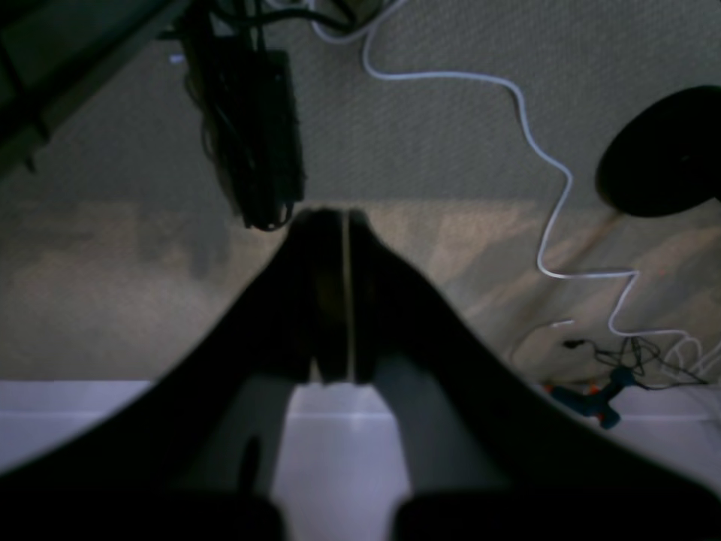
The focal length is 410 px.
**Question:** How much distance separates the camera from the surface at x=718, y=212 in centimetres?
**Answer:** Estimated at 74.9 centimeters.

**Question:** Can you tell how far the surface at x=632, y=296 is from the camera in centimetres?
**Answer:** I'd estimate 89.7 centimeters.

**Question:** Is the surface at x=688, y=422 at a shallower depth than the surface at x=124, y=275? Write 1 for yes and 0 for no.
**Answer:** 0

**Question:** Is the distance from the camera to the surface at x=441, y=69 greater than the distance to the surface at x=51, y=108? Write 1 for yes and 0 for no.
**Answer:** 1

**Question:** Tell me how far into the scene the surface at x=254, y=262 sits, measured from the camera. Report lengths in centimetres.
**Answer:** 80.5 centimeters, roughly.

